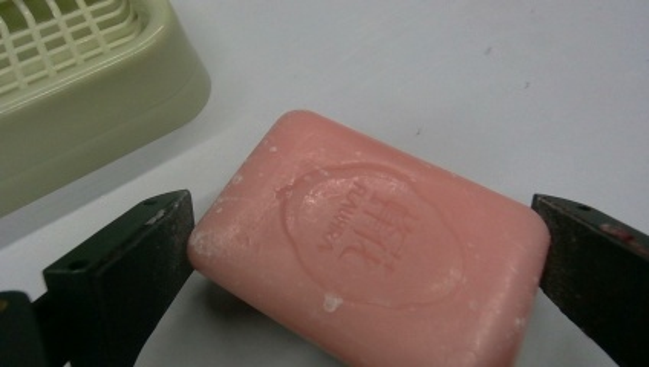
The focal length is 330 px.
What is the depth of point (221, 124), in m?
0.125
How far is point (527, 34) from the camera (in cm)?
14.6
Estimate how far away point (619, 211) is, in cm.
10.8
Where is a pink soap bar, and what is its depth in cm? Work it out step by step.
Position in the image: (384, 256)
Opposite edges: (223, 191), (526, 323)
Apparent size = sqrt((526 - 223)^2 + (323 - 191)^2) = 331 px
Actual size ≈ 6.8 cm
Distance = focal length * actual size / apparent size = 330 * 6.8 / 331 = 6.8 cm
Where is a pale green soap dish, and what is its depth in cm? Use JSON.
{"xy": [104, 80], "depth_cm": 9.8}
